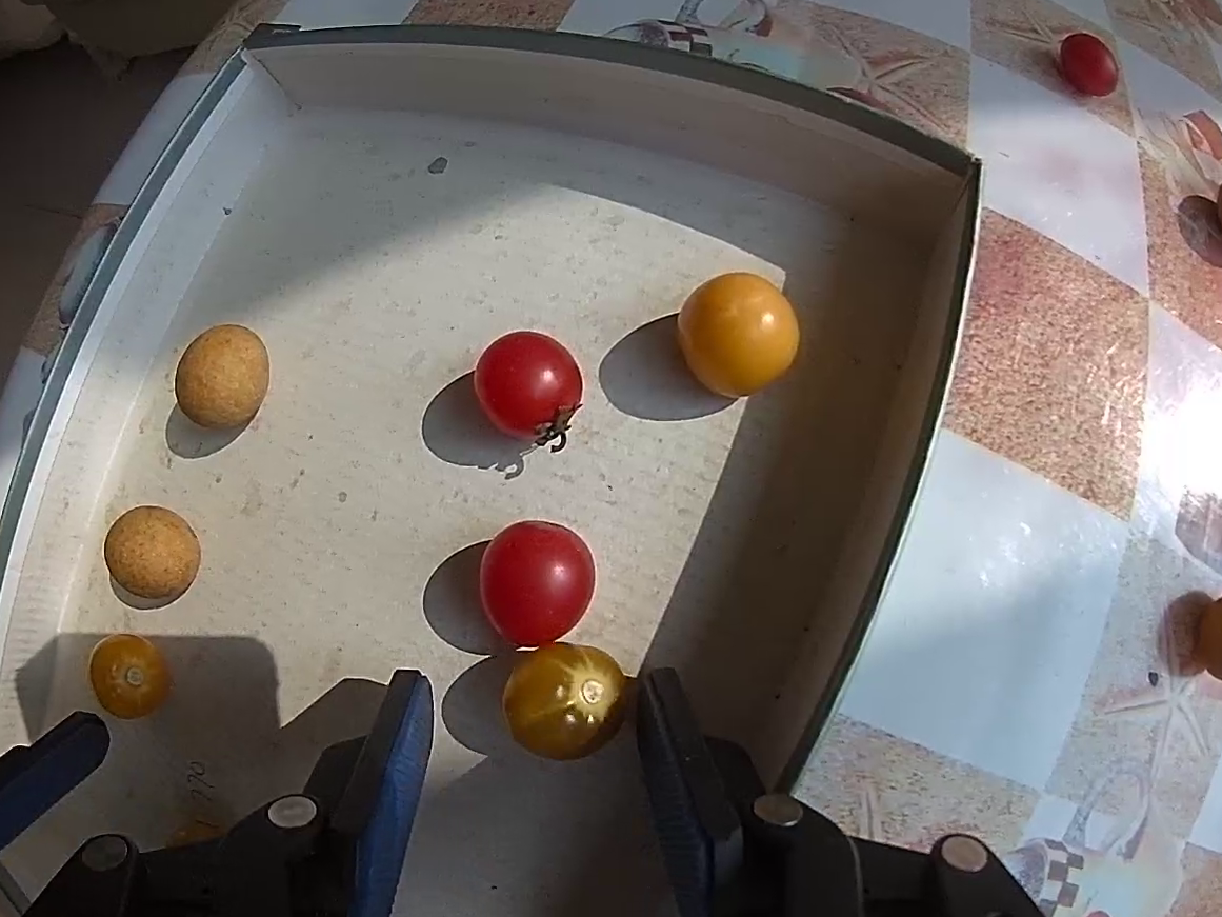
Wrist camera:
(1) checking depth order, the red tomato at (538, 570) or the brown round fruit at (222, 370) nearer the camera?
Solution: the red tomato
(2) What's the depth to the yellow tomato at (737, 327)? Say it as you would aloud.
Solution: eleven centimetres
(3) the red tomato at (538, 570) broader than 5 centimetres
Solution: no
